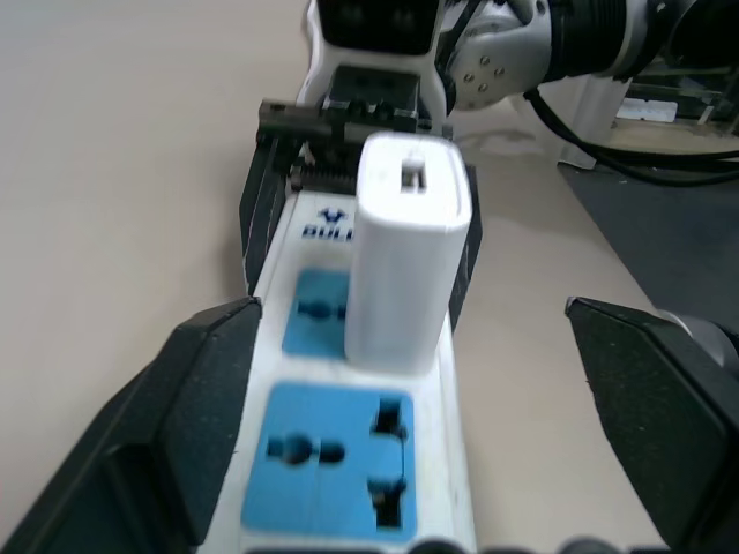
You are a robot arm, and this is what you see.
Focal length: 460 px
Prompt: What width must the gripper clear to close on the white charger (mm)? No need to be exact. Return JSON.
Response: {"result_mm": 23}

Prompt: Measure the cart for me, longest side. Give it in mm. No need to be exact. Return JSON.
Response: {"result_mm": null}

